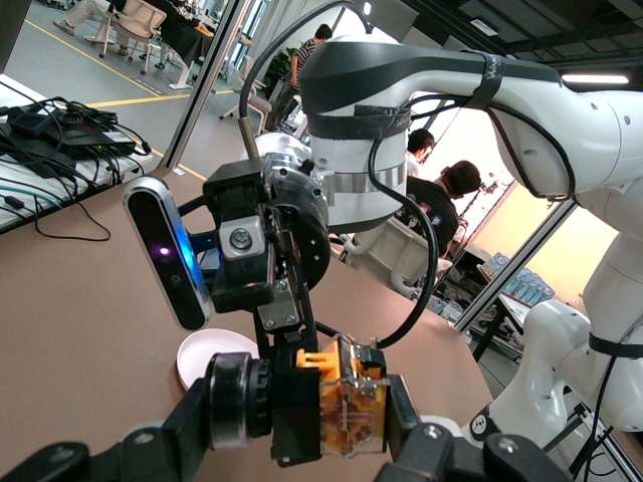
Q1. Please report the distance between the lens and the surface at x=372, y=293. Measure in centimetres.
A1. 136.5 centimetres

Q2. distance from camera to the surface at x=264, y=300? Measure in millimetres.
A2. 215 millimetres

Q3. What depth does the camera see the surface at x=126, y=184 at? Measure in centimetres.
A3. 109.4 centimetres

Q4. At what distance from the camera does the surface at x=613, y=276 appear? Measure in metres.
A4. 0.606 metres

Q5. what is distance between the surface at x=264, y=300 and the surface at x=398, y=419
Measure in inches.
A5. 4.4 inches

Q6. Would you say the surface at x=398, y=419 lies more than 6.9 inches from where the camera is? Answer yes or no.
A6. no

